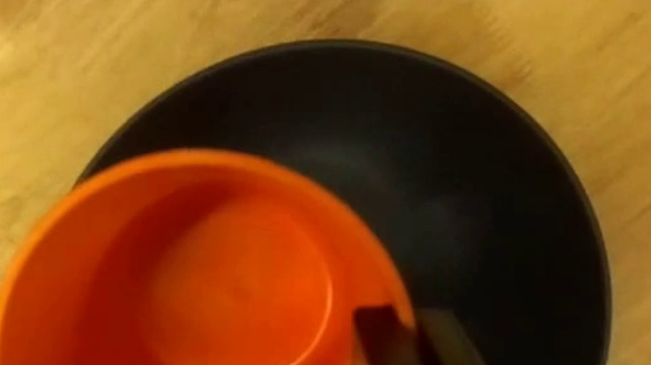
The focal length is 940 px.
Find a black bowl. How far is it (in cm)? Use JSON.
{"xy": [361, 114], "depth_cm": 30.3}
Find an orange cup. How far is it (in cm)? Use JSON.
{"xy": [192, 276], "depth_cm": 23.0}
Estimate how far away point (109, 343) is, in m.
0.220
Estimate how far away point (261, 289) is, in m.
0.231
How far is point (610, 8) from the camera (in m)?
0.324
